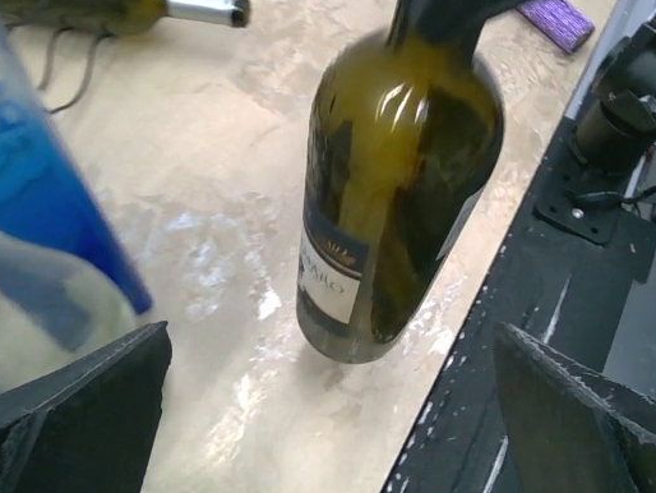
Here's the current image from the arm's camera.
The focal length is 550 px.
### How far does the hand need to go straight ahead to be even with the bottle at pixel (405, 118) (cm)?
Around 6.9 cm to go.

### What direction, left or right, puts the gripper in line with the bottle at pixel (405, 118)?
For the bottle at pixel (405, 118), it's right.

